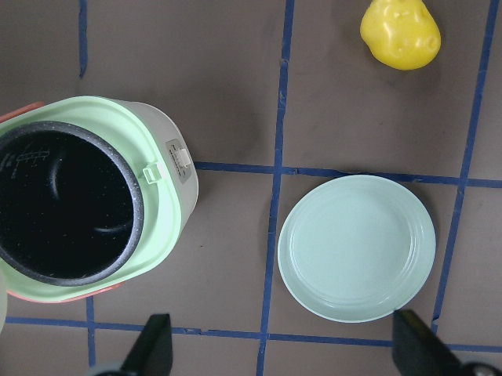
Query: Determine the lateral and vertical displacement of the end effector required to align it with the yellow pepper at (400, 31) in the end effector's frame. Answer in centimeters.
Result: Go 14.6 centimeters to the right and 20.5 centimeters up.
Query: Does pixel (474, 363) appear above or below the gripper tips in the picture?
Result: Pixel (474, 363) appears below the gripper tips in the picture.
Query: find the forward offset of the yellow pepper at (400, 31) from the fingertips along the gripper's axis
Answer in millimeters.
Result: I'd say 249 millimeters.
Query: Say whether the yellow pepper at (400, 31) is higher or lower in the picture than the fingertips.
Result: In the picture, the yellow pepper at (400, 31) appears higher than the fingertips.
